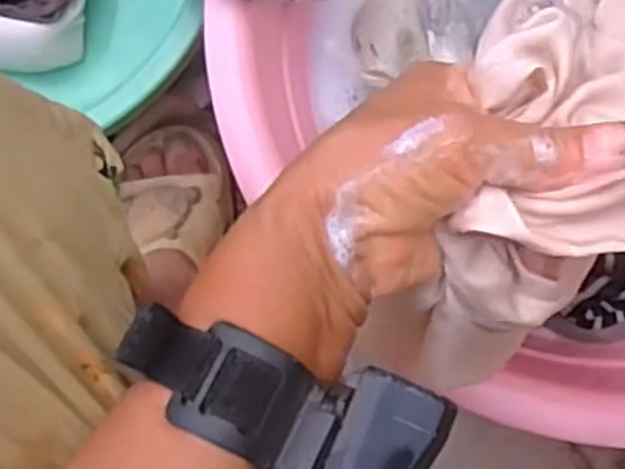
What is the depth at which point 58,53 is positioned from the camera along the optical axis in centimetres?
68.1

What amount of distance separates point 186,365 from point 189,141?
409 millimetres

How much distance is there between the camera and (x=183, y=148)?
67.4 centimetres

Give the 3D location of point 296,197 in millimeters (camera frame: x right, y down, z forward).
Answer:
(-5, -13, 299)

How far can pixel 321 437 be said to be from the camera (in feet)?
0.963

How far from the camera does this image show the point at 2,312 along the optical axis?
266 millimetres

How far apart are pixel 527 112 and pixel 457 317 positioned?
0.284ft

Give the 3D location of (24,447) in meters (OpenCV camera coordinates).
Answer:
(-0.089, 0.066, 0.281)

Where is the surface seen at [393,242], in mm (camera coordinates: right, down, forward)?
(29, 2, 304)

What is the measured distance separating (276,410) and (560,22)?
0.548 ft

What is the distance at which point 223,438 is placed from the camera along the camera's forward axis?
27.6 centimetres

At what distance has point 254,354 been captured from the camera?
0.930 feet

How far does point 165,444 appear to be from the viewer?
277mm

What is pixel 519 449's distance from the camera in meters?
0.670

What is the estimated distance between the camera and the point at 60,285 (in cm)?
28.9
